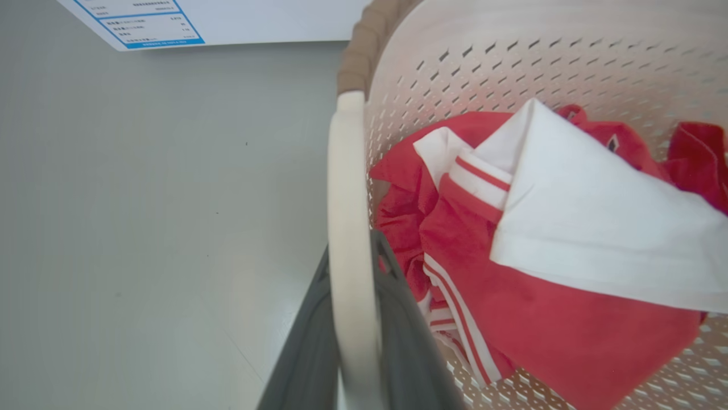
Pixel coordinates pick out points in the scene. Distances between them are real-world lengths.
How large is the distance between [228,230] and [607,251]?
0.812 feet

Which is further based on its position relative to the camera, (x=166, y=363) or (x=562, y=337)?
(x=166, y=363)

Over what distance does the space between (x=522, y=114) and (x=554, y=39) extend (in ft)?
0.17

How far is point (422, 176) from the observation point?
17.7cm

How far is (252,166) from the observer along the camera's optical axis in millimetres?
232

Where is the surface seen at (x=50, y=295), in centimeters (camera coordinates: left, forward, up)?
(26.2, 22.1, -8.5)

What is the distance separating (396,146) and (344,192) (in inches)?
4.83

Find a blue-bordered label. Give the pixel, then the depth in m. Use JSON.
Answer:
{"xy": [136, 25], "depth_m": 0.216}

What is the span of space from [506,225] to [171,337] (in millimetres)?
261

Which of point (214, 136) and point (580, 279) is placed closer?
point (580, 279)

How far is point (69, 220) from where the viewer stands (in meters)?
0.22

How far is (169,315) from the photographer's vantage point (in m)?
0.22

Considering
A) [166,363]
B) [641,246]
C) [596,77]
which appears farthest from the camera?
[166,363]

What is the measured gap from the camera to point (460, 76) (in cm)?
16.3

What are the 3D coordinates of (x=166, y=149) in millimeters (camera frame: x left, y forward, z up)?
(163, 230, 38)

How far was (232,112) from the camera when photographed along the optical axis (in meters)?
0.23

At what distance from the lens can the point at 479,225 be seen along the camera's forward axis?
0.485ft

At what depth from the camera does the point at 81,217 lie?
225 millimetres
